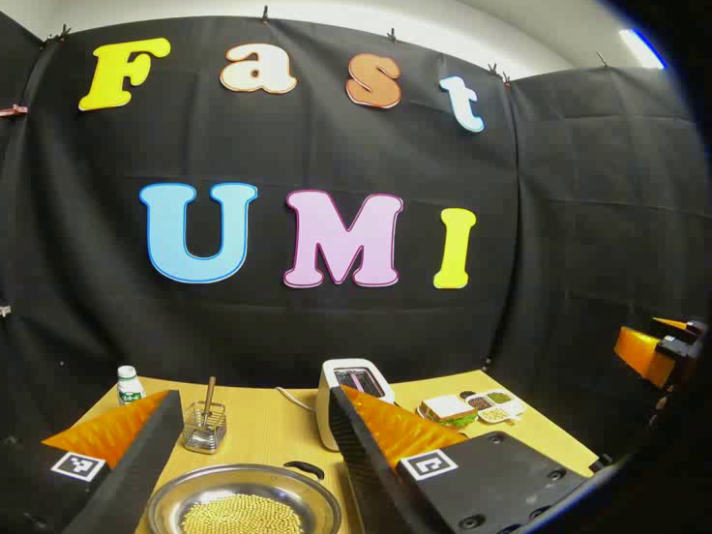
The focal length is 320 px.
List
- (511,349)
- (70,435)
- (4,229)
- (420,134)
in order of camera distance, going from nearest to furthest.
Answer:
(70,435) < (4,229) < (420,134) < (511,349)

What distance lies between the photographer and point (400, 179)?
982 mm

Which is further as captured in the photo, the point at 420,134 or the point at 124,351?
the point at 420,134

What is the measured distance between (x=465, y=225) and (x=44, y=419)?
5.489 feet

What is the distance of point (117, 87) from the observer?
614 mm

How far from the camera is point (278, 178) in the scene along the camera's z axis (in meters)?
0.846

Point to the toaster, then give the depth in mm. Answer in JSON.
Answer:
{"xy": [357, 379], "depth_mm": 672}

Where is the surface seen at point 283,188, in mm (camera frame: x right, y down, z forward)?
(-199, -257, 855)

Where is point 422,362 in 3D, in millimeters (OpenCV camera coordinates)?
(267, 396, 1111)

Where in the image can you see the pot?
(244, 520)

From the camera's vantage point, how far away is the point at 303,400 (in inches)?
30.62

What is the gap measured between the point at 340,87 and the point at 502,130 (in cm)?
75.6

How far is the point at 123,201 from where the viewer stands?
0.689m

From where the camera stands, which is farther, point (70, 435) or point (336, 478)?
point (336, 478)

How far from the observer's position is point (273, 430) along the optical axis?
62.7 cm

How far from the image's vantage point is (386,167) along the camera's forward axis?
3.150ft

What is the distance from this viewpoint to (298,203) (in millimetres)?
874

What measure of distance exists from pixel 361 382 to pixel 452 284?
589 mm

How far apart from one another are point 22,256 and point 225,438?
85.7 centimetres
